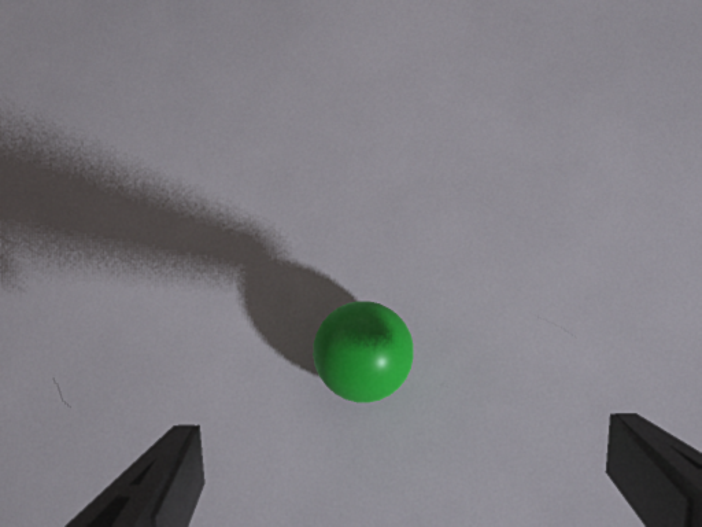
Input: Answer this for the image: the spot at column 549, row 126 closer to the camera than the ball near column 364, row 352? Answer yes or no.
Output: no
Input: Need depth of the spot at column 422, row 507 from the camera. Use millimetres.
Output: 183
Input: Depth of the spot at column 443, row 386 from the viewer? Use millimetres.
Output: 194
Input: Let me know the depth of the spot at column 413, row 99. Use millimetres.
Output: 229
